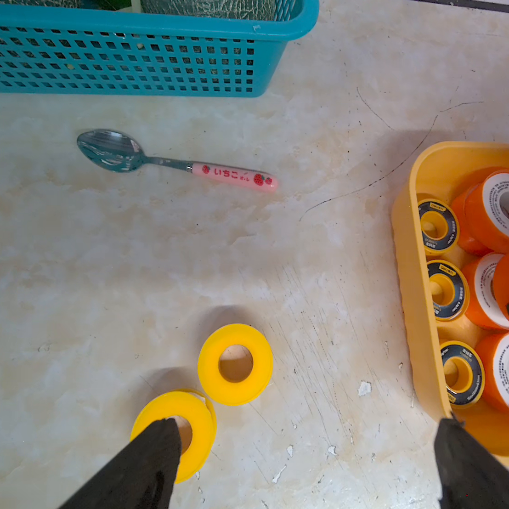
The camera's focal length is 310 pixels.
As the wrist camera sees it, which direction, right or left, brings the gripper toward contact with the plain yellow spool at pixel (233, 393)? Format: JSON
=> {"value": "left"}
If you push the plain yellow spool sideways from its right side, as seen from the camera, does it move toward the gripper or away from the gripper? Format: JSON
=> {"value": "away from the gripper"}
